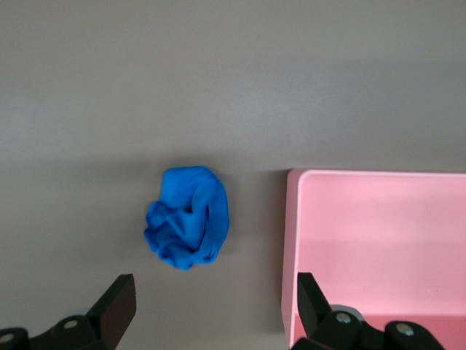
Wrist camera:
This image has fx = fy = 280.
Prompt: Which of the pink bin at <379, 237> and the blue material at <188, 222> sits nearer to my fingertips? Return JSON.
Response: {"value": "blue material"}

